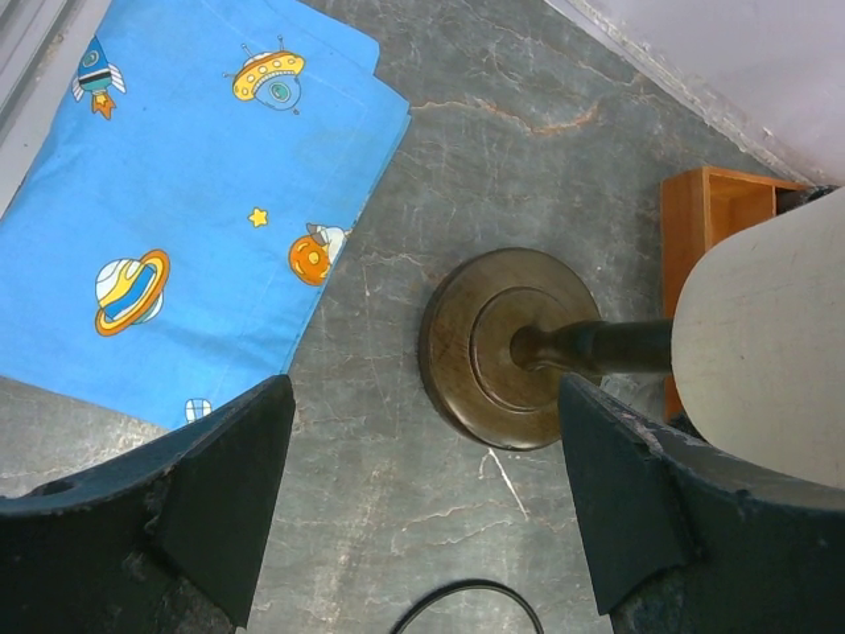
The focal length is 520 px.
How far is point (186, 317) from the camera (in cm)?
31.4
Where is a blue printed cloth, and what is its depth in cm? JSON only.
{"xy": [225, 138], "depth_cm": 32.4}
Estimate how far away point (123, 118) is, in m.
0.298
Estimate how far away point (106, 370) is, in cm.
29.9
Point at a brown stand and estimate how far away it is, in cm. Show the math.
Pixel: (511, 322)
Endpoints: (490, 445), (580, 280)
Size in the image = √((580 − 490)² + (445 − 280)²) = 188 px
True size ≈ 14.7 cm
Distance = focal length × true size / size in the image = 520 × 14.7 / 188 = 40.7 cm
